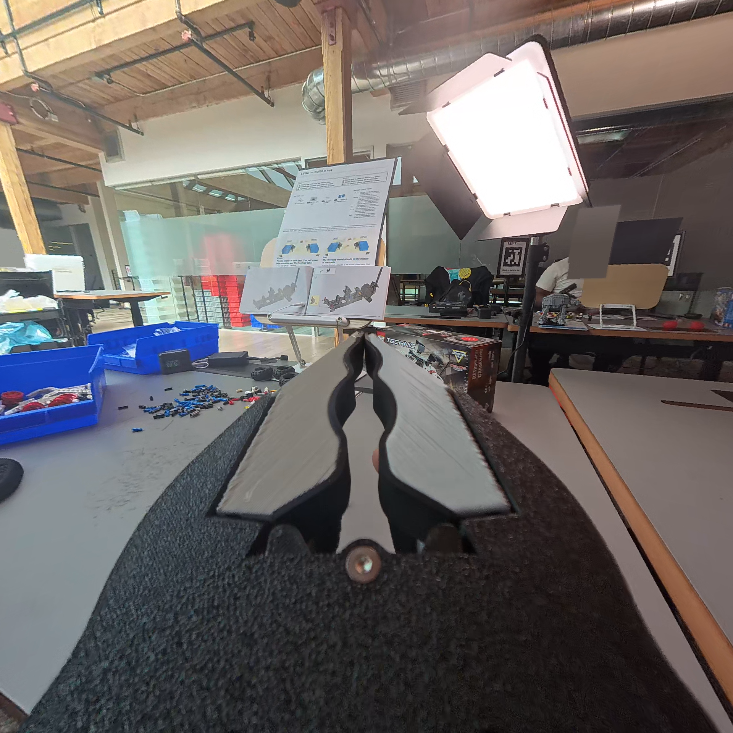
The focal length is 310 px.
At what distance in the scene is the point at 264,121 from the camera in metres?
4.078

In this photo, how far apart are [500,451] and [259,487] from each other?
5.9 centimetres

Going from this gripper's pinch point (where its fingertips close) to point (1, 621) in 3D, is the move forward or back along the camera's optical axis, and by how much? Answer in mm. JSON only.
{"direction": "forward", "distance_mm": 95}

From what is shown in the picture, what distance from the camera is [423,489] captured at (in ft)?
0.223

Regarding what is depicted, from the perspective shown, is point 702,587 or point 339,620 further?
point 702,587

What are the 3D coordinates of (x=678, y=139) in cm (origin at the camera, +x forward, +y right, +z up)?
(304.5, 308.6, 224.3)

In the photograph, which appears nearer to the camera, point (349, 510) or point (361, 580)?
point (361, 580)

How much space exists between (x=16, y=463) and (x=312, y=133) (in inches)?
184.10

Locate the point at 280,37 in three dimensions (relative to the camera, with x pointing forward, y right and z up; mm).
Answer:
(3454, -967, 3690)

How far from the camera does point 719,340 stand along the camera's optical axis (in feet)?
4.869

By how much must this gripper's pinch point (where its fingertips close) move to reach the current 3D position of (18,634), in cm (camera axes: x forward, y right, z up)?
(8.6, -27.1, -22.3)

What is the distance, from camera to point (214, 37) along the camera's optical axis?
340.0 cm

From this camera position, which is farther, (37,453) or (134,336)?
(134,336)

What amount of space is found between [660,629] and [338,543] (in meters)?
0.266

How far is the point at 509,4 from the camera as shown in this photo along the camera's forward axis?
2946mm

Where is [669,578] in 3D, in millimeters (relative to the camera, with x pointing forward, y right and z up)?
(258, 255, -178)

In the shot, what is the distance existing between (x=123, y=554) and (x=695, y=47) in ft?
14.882

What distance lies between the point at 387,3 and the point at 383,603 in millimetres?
4583

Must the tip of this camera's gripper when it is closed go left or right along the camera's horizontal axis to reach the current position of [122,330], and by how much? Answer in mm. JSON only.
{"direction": "left", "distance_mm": 763}

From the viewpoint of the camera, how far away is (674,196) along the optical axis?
3.115 meters

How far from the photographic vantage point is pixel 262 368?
31.89 inches

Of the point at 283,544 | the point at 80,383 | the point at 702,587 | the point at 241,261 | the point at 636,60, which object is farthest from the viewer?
the point at 241,261

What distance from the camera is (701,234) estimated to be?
3.014m

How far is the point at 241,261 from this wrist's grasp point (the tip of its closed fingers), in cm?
543.9

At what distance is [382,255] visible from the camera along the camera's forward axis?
2.331 ft

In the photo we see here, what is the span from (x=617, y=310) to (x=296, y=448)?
2184 millimetres

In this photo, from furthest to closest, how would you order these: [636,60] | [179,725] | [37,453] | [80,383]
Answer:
[636,60] > [80,383] > [37,453] > [179,725]
